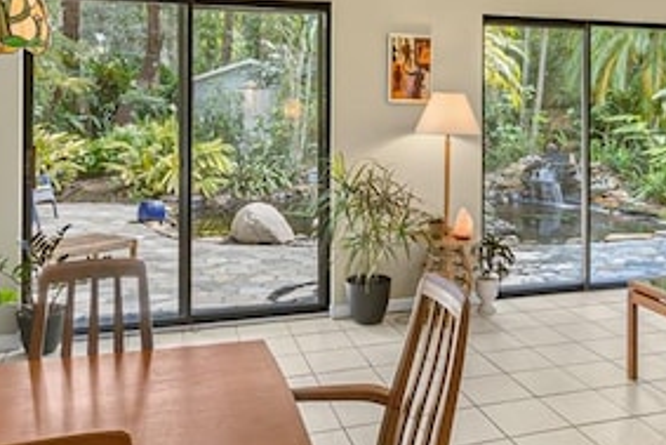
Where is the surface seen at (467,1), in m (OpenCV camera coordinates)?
(0.98, -1.61, 5.07)

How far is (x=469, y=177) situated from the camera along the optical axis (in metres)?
5.28

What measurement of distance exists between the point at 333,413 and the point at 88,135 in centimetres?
240

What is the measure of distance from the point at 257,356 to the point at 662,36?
15.8 ft

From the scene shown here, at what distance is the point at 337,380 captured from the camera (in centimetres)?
401

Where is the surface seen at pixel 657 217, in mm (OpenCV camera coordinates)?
(2680, -40, 5787)

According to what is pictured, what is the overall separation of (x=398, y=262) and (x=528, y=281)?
3.76 feet

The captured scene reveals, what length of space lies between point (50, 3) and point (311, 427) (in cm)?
302

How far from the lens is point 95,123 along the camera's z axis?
4.73 metres

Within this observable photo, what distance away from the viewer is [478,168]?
529cm

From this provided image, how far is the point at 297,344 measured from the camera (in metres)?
4.59

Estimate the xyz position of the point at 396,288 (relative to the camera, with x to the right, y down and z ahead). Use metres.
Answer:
(0.47, 0.46, 5.28)

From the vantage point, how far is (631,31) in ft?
17.9

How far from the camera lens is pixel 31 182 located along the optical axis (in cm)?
467

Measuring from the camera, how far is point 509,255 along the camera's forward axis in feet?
17.0

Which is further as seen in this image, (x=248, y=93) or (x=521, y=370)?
(x=248, y=93)

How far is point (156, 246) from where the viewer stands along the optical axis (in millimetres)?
4958

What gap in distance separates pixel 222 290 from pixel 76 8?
205 cm

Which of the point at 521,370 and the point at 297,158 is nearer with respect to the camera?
the point at 521,370

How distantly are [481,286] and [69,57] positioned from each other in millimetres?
3111

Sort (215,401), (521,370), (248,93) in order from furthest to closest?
(248,93), (521,370), (215,401)

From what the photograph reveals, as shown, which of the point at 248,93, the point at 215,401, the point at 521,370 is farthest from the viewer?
the point at 248,93

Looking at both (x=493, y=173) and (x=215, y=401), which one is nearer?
(x=215, y=401)
